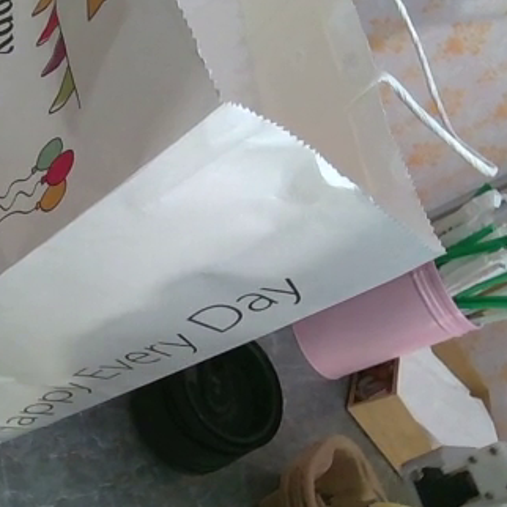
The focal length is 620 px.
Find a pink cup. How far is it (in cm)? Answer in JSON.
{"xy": [405, 315], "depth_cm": 56.6}
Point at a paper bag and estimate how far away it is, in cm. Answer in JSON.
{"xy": [87, 194], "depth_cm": 15.0}
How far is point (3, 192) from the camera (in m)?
0.179
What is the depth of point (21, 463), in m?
0.367
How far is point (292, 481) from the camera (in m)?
0.462
